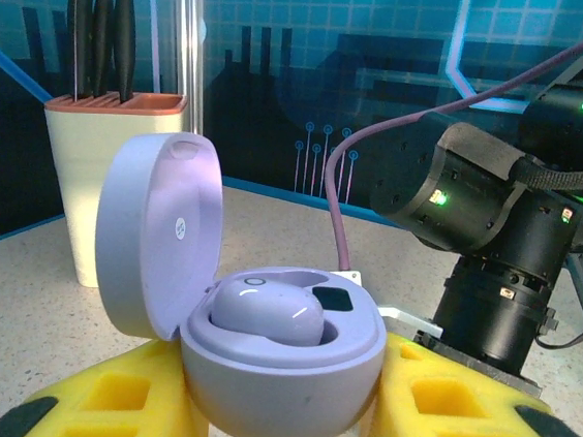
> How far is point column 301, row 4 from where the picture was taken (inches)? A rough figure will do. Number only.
27
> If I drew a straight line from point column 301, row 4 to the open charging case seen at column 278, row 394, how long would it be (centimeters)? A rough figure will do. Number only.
75
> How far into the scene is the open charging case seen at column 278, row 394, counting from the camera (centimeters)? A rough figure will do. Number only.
6
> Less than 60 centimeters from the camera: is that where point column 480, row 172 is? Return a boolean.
True
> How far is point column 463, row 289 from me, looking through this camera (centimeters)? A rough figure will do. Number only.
25
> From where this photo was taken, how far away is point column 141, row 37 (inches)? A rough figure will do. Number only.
28
